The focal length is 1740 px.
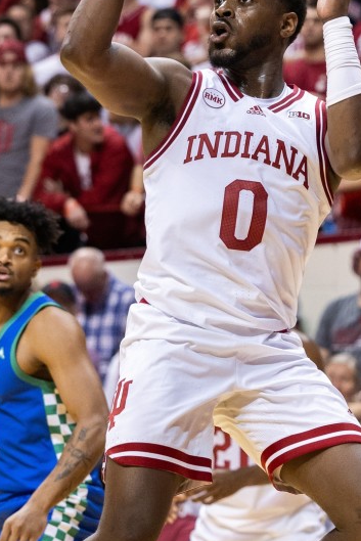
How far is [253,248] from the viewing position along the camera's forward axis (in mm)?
4839

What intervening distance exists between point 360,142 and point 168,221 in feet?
1.89

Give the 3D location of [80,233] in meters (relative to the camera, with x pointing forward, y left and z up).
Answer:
(12.38, 0.71, 0.26)

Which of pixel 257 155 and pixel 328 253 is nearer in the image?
pixel 257 155

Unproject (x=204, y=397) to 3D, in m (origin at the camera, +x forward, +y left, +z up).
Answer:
(4.74, -0.06, -0.35)

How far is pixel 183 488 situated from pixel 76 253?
6.28m

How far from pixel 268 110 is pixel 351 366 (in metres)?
4.73

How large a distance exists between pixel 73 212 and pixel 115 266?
1.66ft

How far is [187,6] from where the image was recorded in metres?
14.0

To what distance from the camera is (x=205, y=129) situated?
16.1 ft

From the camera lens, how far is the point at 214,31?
200 inches

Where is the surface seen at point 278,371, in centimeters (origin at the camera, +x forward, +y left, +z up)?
(481, -27, -28)

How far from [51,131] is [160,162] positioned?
25.5 feet

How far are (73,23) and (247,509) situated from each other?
2872 mm

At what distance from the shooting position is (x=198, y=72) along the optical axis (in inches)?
197

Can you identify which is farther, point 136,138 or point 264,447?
point 136,138

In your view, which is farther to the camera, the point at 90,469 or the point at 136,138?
the point at 136,138

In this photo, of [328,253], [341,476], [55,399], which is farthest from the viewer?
[328,253]

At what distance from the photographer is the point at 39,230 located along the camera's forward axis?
19.7 feet

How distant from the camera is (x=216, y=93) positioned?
4.96 meters

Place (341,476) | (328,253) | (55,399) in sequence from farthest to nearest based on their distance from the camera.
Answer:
(328,253) > (55,399) > (341,476)

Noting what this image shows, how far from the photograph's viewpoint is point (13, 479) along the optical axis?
5.68 meters

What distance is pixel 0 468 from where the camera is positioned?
573cm
